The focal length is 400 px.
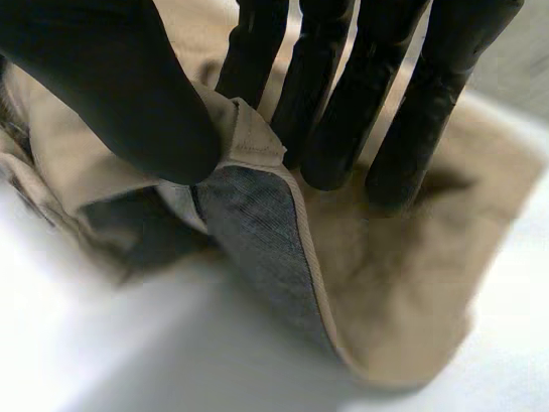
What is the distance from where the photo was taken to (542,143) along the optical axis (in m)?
0.490

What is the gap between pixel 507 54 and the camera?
0.589 metres

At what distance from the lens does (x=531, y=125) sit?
0.560 metres

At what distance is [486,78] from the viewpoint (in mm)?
614

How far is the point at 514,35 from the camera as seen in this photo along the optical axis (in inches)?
22.66

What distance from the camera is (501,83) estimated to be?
607 mm
